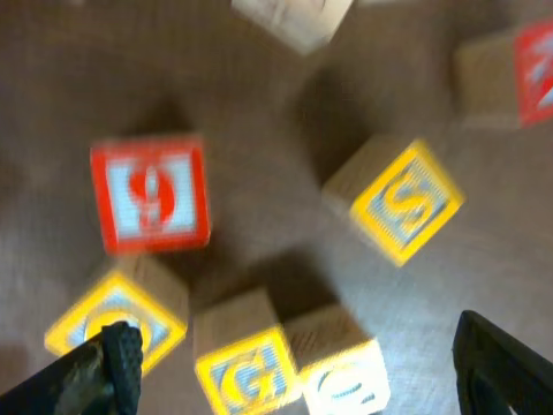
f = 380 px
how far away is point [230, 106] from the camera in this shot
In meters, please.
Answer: 0.136 meters
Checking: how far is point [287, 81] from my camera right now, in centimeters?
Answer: 13.8 centimeters
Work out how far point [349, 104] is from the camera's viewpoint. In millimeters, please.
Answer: 144 millimeters
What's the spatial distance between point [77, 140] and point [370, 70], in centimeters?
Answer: 10.9 centimeters
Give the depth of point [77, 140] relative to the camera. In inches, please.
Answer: 5.1 inches
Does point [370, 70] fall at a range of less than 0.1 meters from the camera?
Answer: no
